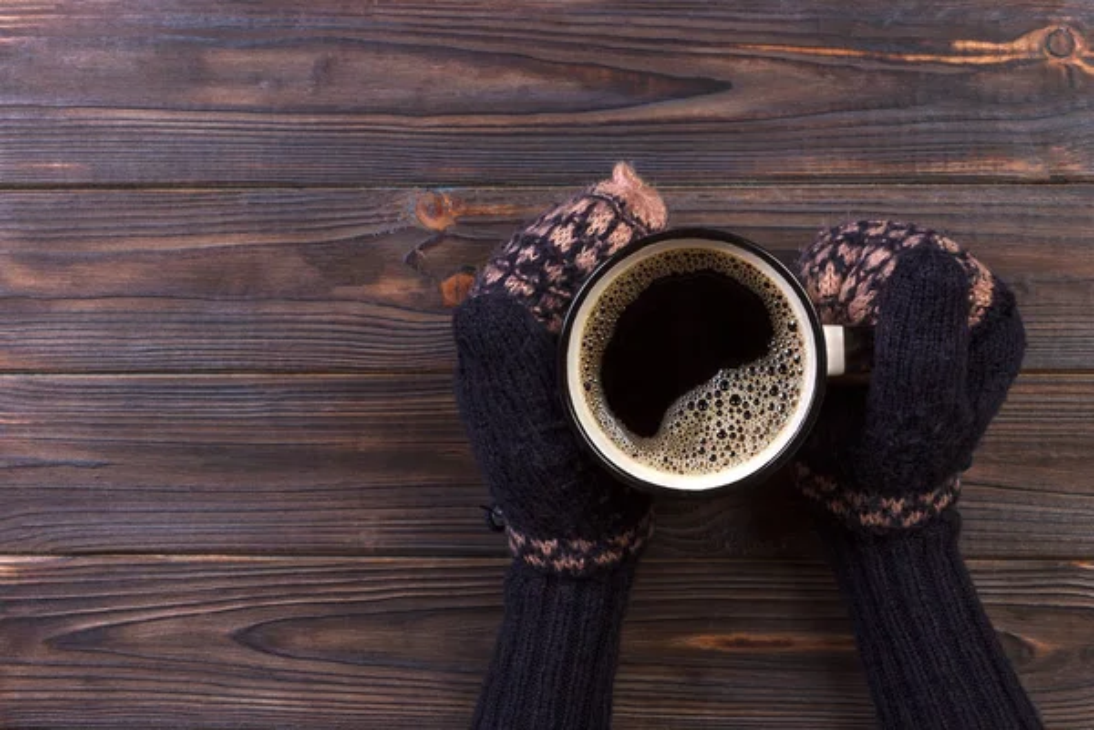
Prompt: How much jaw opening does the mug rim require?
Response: 0.087 m.

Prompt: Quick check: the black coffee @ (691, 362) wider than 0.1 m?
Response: No.

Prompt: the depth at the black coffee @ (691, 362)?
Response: 0.463 m.

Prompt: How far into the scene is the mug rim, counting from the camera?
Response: 0.426 m.

